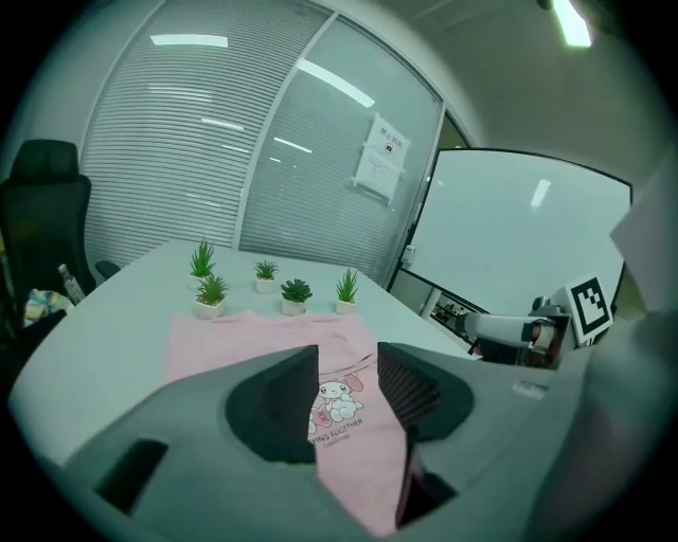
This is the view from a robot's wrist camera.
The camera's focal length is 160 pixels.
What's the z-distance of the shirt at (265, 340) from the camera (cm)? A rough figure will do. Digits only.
27

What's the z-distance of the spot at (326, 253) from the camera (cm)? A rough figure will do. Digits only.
98

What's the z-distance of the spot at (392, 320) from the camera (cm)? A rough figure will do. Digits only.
50

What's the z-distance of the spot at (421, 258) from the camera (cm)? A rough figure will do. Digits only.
97

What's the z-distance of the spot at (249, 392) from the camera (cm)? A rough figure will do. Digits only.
4

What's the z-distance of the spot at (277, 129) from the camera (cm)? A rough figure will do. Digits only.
59

